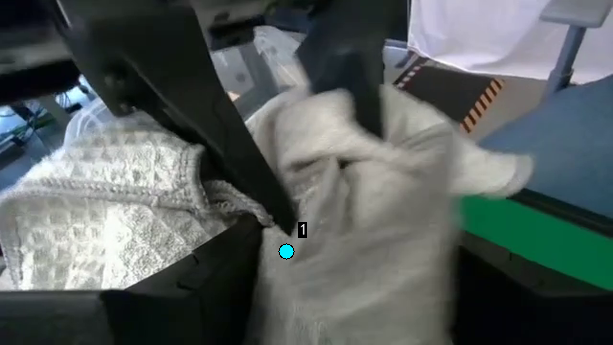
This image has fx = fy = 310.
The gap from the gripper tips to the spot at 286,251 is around 2.9 centimetres.
